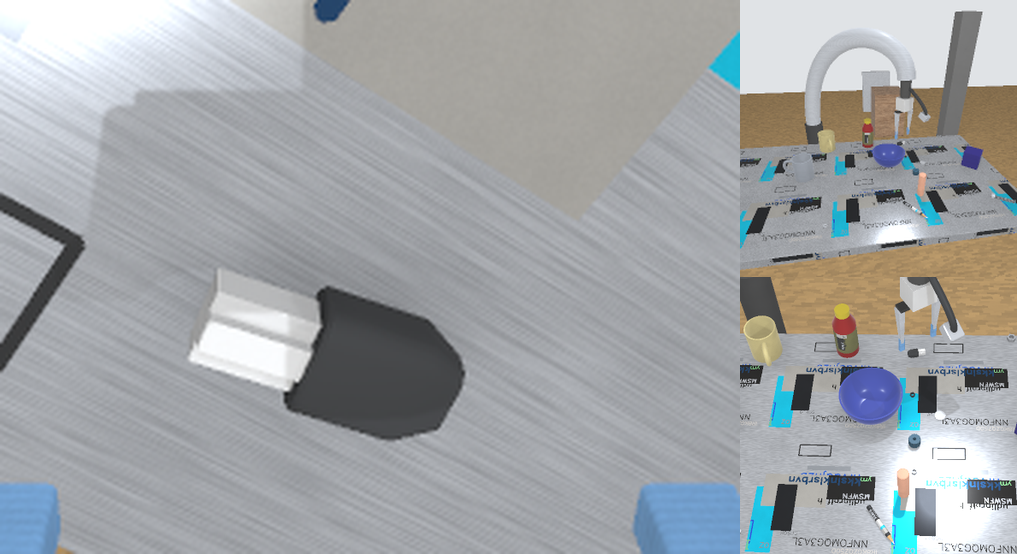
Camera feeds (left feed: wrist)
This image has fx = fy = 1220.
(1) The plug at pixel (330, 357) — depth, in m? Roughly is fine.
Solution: About 0.16 meters.
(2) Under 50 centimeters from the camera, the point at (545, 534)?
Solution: yes
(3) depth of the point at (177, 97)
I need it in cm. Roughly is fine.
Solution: Roughly 16 centimeters from the viewpoint.
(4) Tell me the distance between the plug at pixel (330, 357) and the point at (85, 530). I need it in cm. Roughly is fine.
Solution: Around 6 centimeters.
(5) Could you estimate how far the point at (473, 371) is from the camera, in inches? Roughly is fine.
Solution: Its depth is about 7 inches.
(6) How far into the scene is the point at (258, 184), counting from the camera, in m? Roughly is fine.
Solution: 0.16 meters or so.
